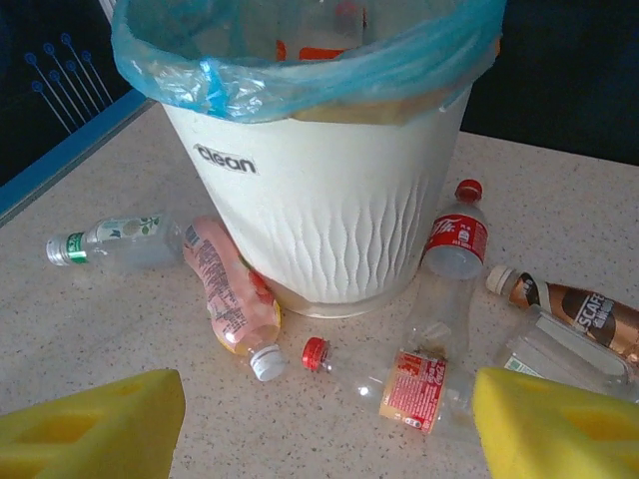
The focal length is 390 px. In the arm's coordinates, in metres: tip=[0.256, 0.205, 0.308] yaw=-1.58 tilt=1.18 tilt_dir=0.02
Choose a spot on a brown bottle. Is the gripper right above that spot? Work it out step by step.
Brown bottle: pixel (611, 323)
Where the gripper would land: below the picture
Error right in the picture ≈ 0.236 m
Error up in the picture ≈ 0.135 m
Picture right, in the arm's axes = (cos(yaw), sin(yaw)) = (cos(-1.58), sin(-1.58)) = (-0.009, -1.000)
Picture up, in the arm's axes = (-sin(yaw), cos(yaw)) = (1.000, -0.009)
Move = error right * picture right + error up * picture up = 0.236 * (-0.009, -1.000) + 0.135 * (1.000, -0.009) = (0.133, -0.237) m
Goal = tip + move = (0.256, 0.205) + (0.133, -0.237) = (0.389, -0.032) m
Length of the move = sqrt(0.133^2 + (-0.237)^2) = 0.272 m
Lined up (within 0.02 m)? 0.272 >= 0.02, so no
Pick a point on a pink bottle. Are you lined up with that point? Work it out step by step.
Pink bottle: pixel (243, 306)
Where the gripper would land: below the picture
Error right in the picture ≈ -0.097 m
Error up in the picture ≈ 0.166 m
Picture right, in the arm's axes = (cos(yaw), sin(yaw)) = (cos(-1.58), sin(-1.58)) = (-0.009, -1.000)
Picture up, in the arm's axes = (-sin(yaw), cos(yaw)) = (1.000, -0.009)
Move = error right * picture right + error up * picture up = -0.097 * (-0.009, -1.000) + 0.166 * (1.000, -0.009) = (0.167, 0.096) m
Goal = tip + move = (0.256, 0.205) + (0.167, 0.096) = (0.423, 0.301) m
Length of the move = sqrt(0.167^2 + 0.096^2) = 0.193 m
Lined up (within 0.02 m)? 0.193 >= 0.02, so no
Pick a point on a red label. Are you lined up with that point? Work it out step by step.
Red label: pixel (415, 379)
Where the gripper would land: below the picture
Error right in the picture ≈ 0.057 m
Error up in the picture ≈ 0.092 m
Picture right, in the arm's axes = (cos(yaw), sin(yaw)) = (cos(-1.58), sin(-1.58)) = (-0.009, -1.000)
Picture up, in the arm's axes = (-sin(yaw), cos(yaw)) = (1.000, -0.009)
Move = error right * picture right + error up * picture up = 0.057 * (-0.009, -1.000) + 0.092 * (1.000, -0.009) = (0.091, -0.058) m
Goal = tip + move = (0.256, 0.205) + (0.091, -0.058) = (0.347, 0.147) m
Length of the move = sqrt(0.091^2 + (-0.058)^2) = 0.108 m
Lined up (within 0.02 m)? 0.108 >= 0.02, so no
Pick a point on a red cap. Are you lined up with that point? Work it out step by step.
Red cap: pixel (469, 190)
Where the gripper would land: below the picture
Error right in the picture ≈ 0.162 m
Error up in the picture ≈ 0.332 m
Picture right, in the arm's axes = (cos(yaw), sin(yaw)) = (cos(-1.58), sin(-1.58)) = (-0.009, -1.000)
Picture up, in the arm's axes = (-sin(yaw), cos(yaw)) = (1.000, -0.009)
Move = error right * picture right + error up * picture up = 0.162 * (-0.009, -1.000) + 0.332 * (1.000, -0.009) = (0.331, -0.165) m
Goal = tip + move = (0.256, 0.205) + (0.331, -0.165) = (0.587, 0.040) m
Length of the move = sqrt(0.331^2 + (-0.165)^2) = 0.370 m
Lined up (within 0.02 m)? 0.370 >= 0.02, so no
